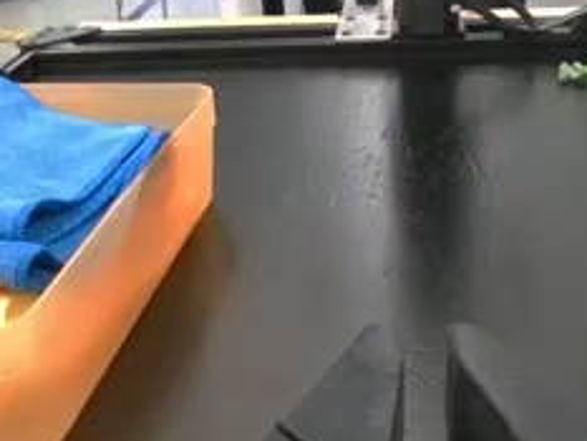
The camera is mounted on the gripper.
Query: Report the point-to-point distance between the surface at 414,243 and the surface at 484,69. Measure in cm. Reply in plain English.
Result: Around 29.5 cm.
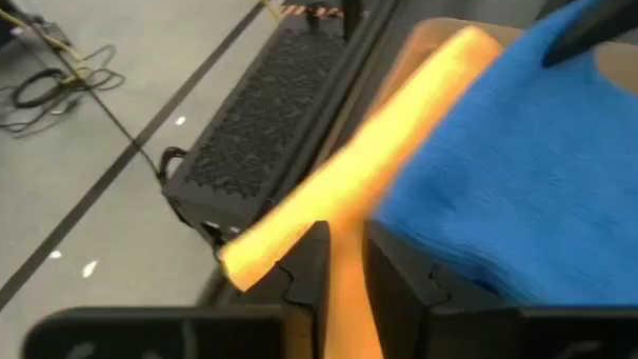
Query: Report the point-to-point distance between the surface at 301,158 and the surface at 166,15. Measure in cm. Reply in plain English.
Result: Around 245.2 cm.
